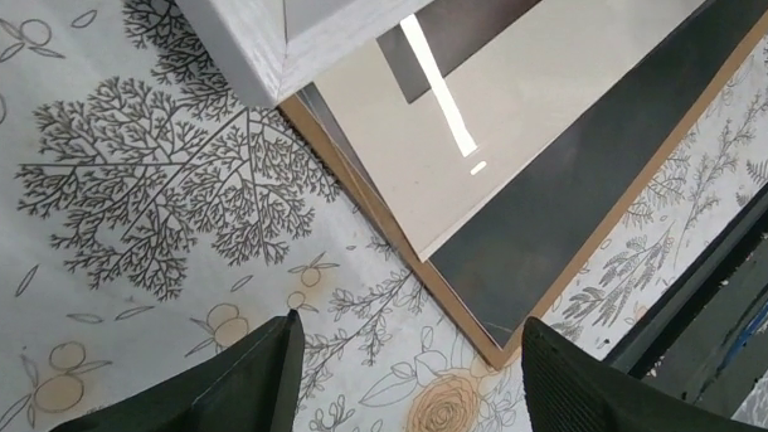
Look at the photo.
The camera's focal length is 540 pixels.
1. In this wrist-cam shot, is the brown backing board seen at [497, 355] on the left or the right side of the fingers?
Right
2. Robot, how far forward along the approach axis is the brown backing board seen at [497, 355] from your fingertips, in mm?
39 millimetres
